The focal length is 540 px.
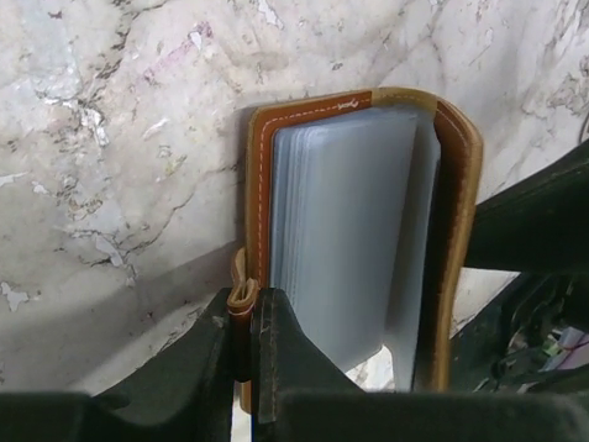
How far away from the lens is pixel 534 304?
0.371 meters

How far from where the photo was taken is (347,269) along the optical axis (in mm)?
175

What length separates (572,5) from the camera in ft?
0.923

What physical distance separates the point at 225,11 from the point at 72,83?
4.4 cm

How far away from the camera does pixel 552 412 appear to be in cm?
3.4

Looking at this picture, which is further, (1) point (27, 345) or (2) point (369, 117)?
(2) point (369, 117)

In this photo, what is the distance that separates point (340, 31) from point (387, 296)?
0.092 meters

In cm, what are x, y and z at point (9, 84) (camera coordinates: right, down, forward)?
(-5.7, -2.7, 10.4)

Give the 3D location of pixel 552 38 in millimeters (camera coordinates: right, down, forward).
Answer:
(131, -93, 278)

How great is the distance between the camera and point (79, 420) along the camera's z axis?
1.30 inches

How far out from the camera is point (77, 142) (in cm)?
11.7

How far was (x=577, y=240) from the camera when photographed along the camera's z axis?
0.175 m

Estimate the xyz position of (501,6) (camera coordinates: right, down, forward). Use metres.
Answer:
(0.088, -0.091, 0.231)

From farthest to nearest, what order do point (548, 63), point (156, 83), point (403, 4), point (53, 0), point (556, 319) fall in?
point (556, 319) > point (548, 63) > point (403, 4) > point (156, 83) > point (53, 0)

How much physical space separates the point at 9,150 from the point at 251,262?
0.236 feet

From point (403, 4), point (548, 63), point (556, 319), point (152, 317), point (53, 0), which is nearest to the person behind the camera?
point (53, 0)

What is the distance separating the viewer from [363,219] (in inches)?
6.65

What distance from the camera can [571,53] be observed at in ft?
0.985

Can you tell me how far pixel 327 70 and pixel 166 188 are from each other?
65 mm

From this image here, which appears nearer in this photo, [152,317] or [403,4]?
[152,317]

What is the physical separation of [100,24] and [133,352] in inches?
3.37

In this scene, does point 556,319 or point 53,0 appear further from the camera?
point 556,319

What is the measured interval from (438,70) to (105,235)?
145 millimetres
